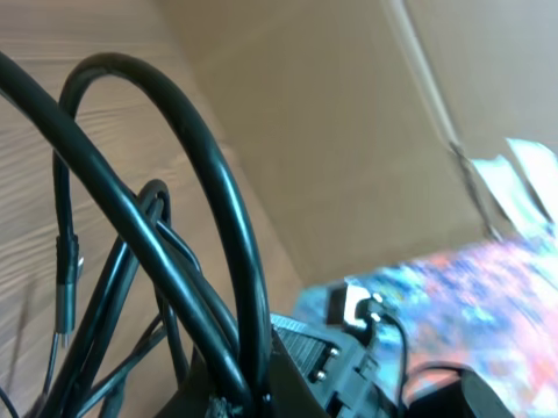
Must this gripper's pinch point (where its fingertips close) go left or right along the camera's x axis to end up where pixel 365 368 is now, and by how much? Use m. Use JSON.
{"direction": "right", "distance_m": 0.075}

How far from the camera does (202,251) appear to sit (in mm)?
674

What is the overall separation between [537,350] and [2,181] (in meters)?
1.07

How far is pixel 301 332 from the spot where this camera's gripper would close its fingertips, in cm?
21.4

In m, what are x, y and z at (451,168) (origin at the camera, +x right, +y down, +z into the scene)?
(0.345, -0.081, 0.783)

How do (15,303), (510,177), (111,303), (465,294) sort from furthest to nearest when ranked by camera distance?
(465,294)
(510,177)
(15,303)
(111,303)

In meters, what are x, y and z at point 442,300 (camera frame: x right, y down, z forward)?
(0.378, 0.212, 0.903)

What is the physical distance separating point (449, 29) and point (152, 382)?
2.481 ft

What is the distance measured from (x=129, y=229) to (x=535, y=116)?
82.4cm

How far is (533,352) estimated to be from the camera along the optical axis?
88.6 centimetres

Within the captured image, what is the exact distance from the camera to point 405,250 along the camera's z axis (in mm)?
874

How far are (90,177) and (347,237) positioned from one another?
0.86 metres

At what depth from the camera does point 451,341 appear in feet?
3.07

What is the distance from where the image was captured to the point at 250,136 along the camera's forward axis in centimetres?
88.2

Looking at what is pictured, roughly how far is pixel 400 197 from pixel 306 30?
1.310 ft

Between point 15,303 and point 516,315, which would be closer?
point 15,303

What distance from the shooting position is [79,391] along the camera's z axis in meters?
0.10

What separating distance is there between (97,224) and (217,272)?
0.26 meters

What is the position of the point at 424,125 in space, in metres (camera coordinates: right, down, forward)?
(0.287, -0.165, 0.767)

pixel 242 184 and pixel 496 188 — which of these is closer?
pixel 496 188

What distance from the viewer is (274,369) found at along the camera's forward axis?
2.71 inches

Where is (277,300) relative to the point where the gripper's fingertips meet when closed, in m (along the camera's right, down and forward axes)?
(0.002, 0.168, 0.746)

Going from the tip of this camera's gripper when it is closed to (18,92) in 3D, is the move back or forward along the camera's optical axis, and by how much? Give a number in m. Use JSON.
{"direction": "back", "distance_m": 0.027}

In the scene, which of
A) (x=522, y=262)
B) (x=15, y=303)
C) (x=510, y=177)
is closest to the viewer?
(x=15, y=303)

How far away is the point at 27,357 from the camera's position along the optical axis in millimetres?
367

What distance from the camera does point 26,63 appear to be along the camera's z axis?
483 millimetres

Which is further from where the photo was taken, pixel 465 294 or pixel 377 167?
pixel 465 294
